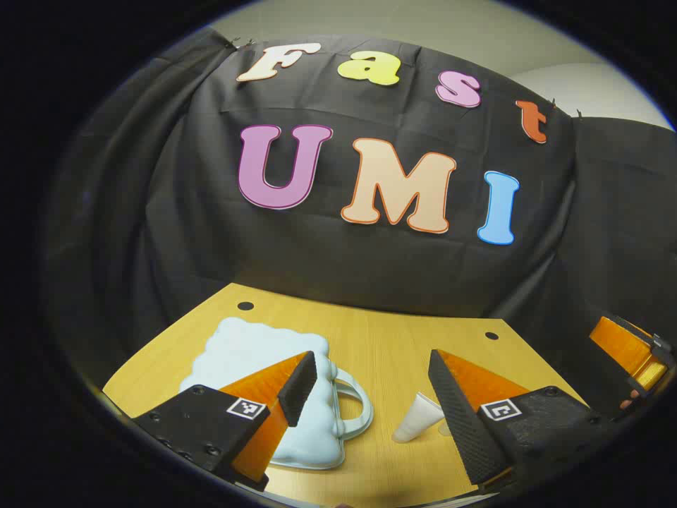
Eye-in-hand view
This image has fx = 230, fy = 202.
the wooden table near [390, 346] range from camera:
54.3 centimetres.
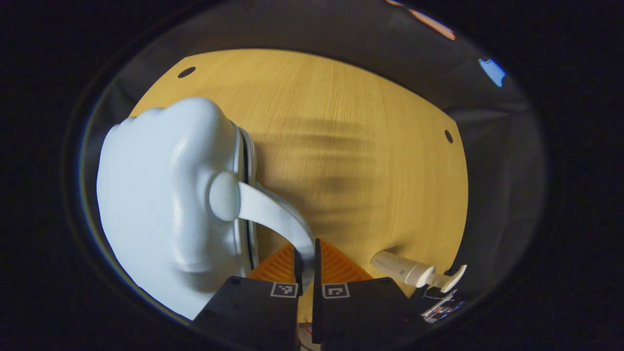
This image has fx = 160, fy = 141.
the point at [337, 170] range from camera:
25.4 centimetres.
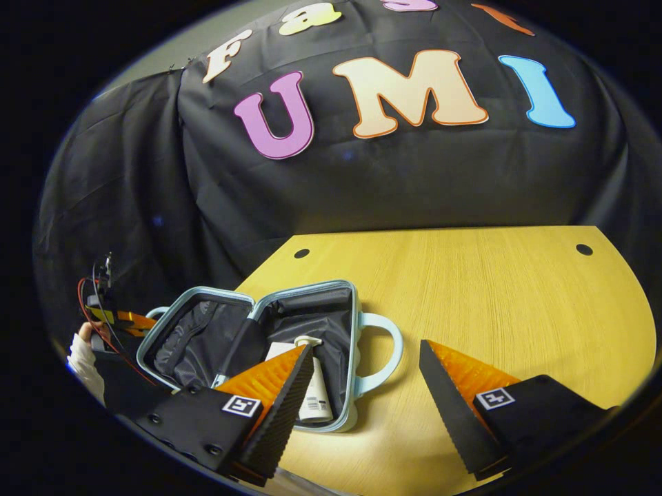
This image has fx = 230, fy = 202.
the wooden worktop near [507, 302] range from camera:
30.8 centimetres.
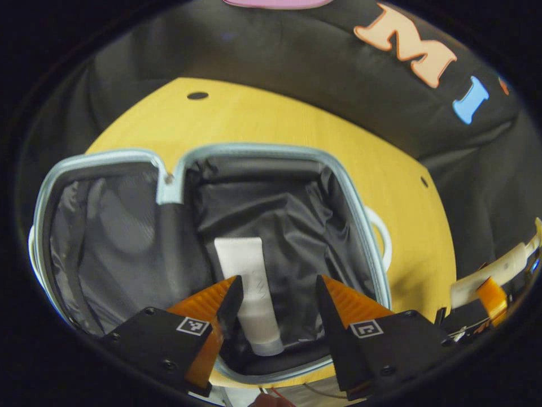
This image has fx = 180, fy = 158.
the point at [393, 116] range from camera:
42.6 centimetres.
